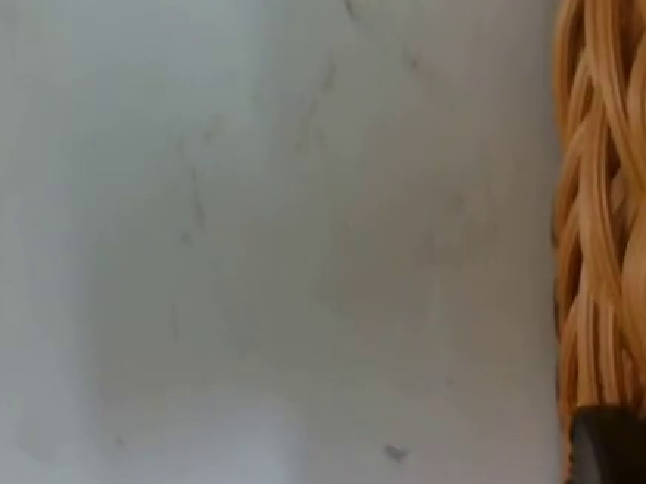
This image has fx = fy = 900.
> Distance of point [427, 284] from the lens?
The camera is 5.5 in from point [427, 284].
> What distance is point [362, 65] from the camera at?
Around 5.3 in.
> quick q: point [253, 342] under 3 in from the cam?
No
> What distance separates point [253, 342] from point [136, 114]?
approx 1.5 in
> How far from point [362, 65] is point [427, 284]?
They're about 1.4 in apart.
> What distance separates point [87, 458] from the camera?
It's about 5.0 in away.
